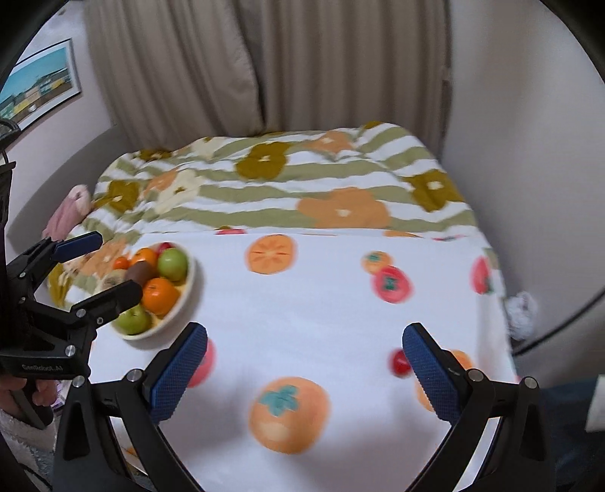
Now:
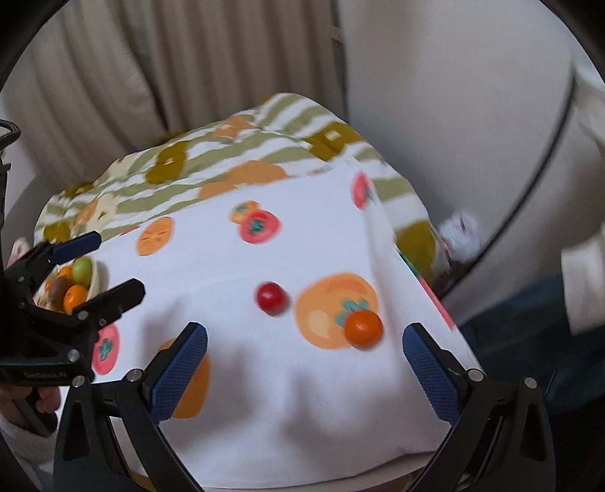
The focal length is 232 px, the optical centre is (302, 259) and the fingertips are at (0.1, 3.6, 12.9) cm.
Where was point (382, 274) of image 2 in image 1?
[488, 362]
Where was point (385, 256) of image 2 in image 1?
[497, 350]
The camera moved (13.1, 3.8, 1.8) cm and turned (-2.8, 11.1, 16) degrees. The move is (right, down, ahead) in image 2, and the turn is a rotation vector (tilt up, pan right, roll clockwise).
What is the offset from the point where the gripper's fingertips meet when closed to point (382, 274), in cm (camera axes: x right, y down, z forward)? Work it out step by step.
Same point in image 1: (488, 362)
Lens distortion: too large to triangulate
Depth ≈ 21.9 cm
Right of the camera ≈ 7.8 cm
Down from the camera ≈ 1.5 cm
Offset = (right, down, depth) − fingertips = (7.8, 1.5, 21.9) − (0.1, 3.6, 12.9) = (7.7, -2.1, 9.0) cm
If I closed now, would that point be between the fingertips? no
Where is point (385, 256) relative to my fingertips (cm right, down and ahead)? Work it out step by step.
Same point in image 1: (497, 350)
Lens distortion: too large to triangulate
Depth ≈ 21.4 cm
Right of the camera ≈ 8.0 cm
Down from the camera ≈ -0.2 cm
Offset = (right, down, depth) − fingertips = (8.0, -0.2, 21.4) − (0.1, 3.6, 12.9) = (7.9, -3.8, 8.5) cm
If I closed now, would that point be between the fingertips? no
